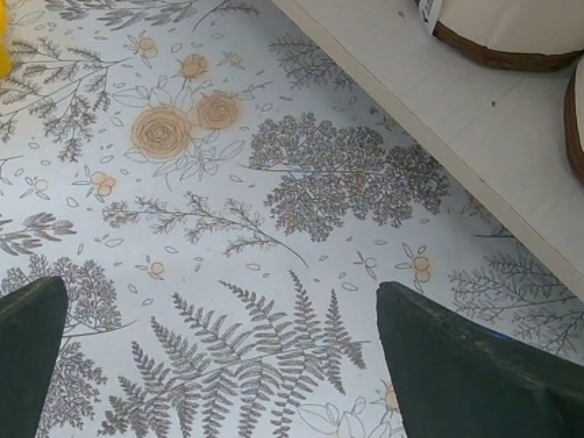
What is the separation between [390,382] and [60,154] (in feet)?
0.820

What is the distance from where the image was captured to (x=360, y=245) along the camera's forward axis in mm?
342

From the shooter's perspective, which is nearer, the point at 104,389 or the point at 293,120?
the point at 104,389

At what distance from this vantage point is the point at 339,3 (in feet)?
1.052

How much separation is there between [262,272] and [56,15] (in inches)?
9.42

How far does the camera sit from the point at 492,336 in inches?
4.21

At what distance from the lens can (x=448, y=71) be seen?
1.030 feet

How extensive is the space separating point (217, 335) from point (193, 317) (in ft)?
0.057

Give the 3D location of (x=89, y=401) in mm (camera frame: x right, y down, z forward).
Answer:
(-115, 104, 289)

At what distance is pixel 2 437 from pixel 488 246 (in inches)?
12.24

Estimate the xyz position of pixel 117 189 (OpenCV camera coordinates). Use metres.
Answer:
(-0.112, -0.019, 0.332)

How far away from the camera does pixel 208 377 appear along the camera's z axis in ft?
0.993

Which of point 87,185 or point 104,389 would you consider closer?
point 104,389

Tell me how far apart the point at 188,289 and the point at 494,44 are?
0.711ft

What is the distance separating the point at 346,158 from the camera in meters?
0.361

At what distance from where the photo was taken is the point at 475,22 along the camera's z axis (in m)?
0.291

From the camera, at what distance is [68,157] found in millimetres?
335

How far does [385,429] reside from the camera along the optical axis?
30.7 centimetres

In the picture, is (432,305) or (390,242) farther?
(390,242)

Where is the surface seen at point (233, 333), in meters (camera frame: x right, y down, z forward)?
(-0.035, 0.068, 0.313)

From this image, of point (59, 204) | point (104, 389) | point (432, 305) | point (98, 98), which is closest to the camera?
point (432, 305)

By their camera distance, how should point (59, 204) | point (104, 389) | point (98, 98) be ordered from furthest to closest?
point (98, 98) → point (59, 204) → point (104, 389)

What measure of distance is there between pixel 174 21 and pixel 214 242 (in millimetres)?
170
